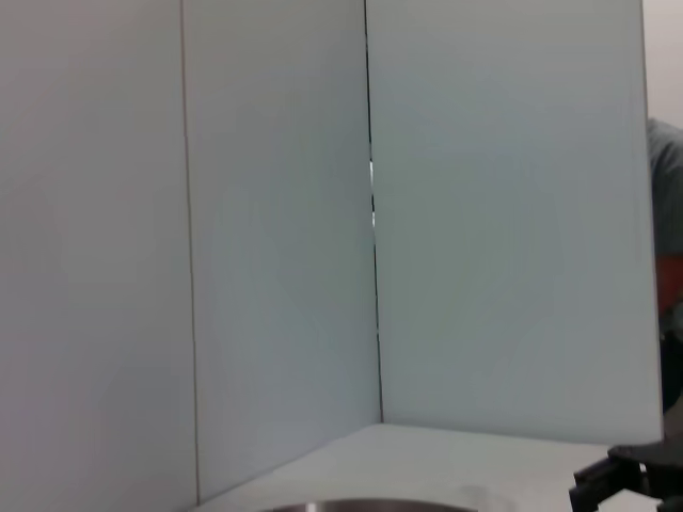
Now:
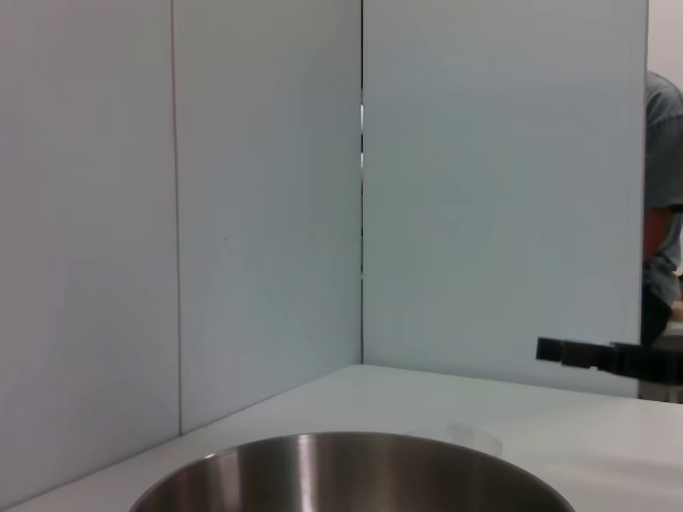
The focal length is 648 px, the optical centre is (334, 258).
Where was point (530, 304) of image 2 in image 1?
[548, 359]
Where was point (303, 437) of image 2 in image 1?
[311, 506]
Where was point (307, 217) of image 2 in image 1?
[321, 279]
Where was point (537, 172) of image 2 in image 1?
[545, 227]
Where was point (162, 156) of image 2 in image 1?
[177, 228]
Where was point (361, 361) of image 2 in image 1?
[380, 421]
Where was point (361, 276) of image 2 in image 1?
[377, 335]
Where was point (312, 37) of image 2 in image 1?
[320, 108]
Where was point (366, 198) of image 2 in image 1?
[379, 258]
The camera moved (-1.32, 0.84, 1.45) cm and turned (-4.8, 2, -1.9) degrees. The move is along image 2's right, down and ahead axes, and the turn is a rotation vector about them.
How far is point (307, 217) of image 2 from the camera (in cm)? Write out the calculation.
In image 1: (321, 279)
Lens distortion: small
Corrected for the turn = (321, 279) rotated by (4.8, -2, 1.9) degrees = (299, 224)
Parallax in x = 299 - 307 = -8 px, too small to triangulate
Depth ≈ 90.1 cm
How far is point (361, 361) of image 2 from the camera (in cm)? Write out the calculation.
In image 1: (380, 421)
Lens distortion: small
Corrected for the turn = (380, 421) rotated by (4.8, -2, 1.9) degrees = (352, 365)
Parallax in x = 352 - 361 = -9 px, too small to triangulate
Depth ≈ 105.2 cm
